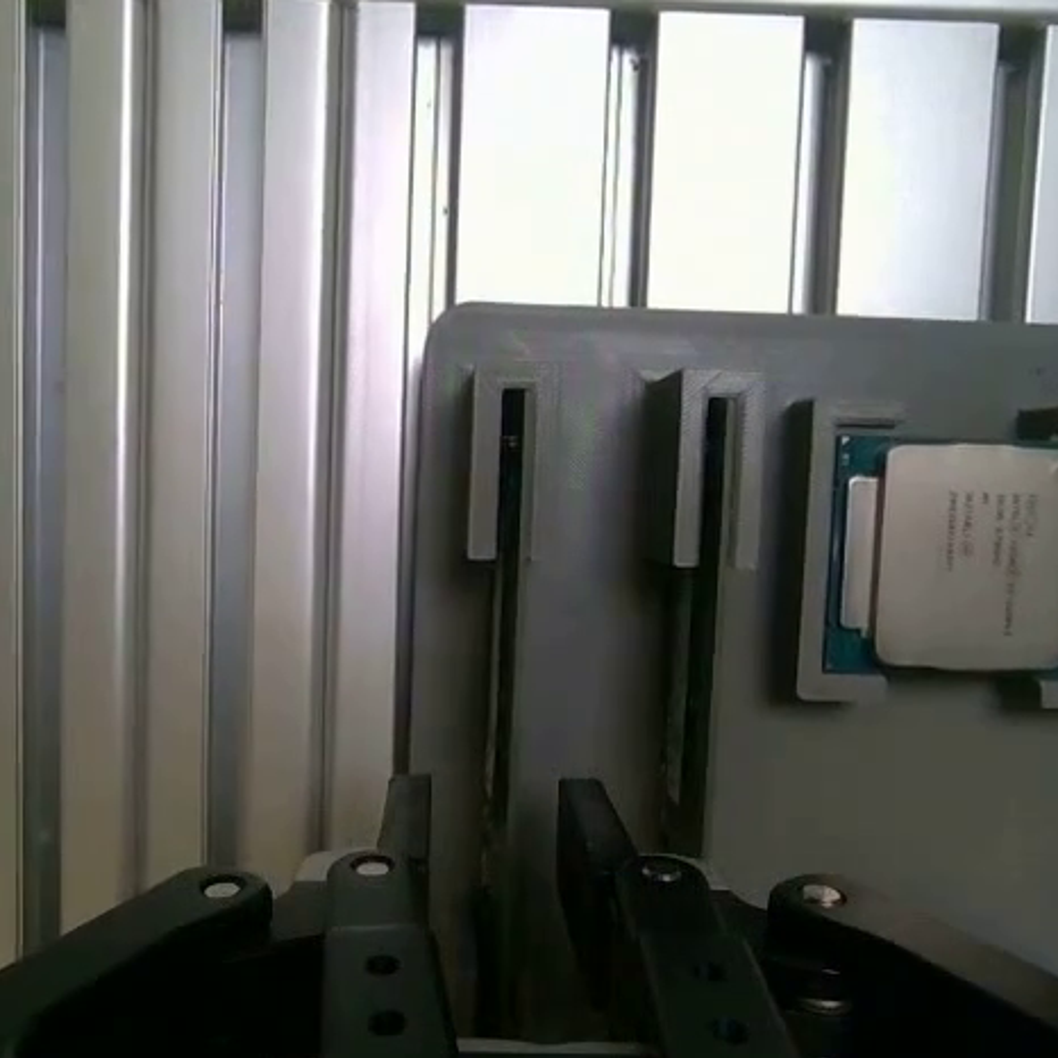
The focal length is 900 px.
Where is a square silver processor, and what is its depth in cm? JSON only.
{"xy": [979, 521], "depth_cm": 16.5}
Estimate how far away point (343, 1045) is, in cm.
7.3
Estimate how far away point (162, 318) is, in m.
0.186
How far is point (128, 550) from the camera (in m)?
0.189
